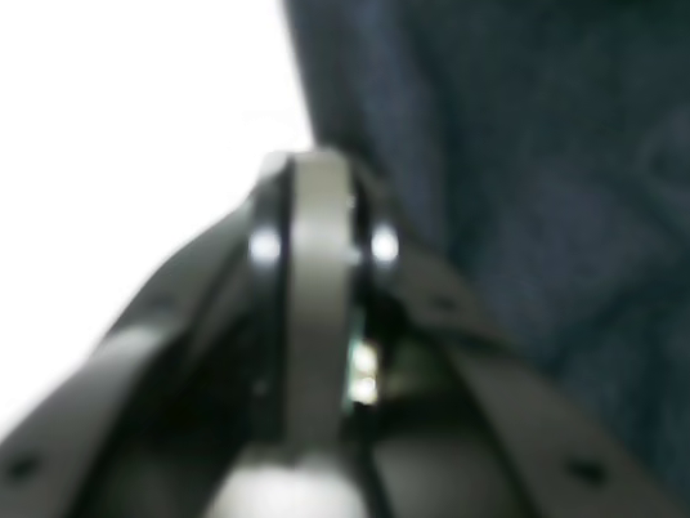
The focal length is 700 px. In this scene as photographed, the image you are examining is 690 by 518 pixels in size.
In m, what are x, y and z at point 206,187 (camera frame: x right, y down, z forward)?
(-0.025, -0.013, 0.126)

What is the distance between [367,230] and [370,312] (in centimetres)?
1.1

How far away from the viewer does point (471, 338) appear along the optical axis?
0.083 m

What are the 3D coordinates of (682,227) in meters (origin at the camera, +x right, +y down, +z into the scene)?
(0.065, -0.006, 0.138)

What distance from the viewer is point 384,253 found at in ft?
0.315

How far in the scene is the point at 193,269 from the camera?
0.301 feet

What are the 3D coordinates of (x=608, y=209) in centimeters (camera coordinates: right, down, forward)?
(5.0, -0.9, 13.6)

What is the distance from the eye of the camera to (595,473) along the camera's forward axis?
0.065m

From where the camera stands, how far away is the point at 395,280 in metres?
0.093

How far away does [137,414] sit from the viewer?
69 millimetres

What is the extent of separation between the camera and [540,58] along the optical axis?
0.134 metres

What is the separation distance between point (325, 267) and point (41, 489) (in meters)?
0.046

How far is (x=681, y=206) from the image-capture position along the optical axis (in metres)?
0.138

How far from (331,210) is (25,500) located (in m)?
0.053

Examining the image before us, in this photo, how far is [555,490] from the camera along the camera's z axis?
0.062m
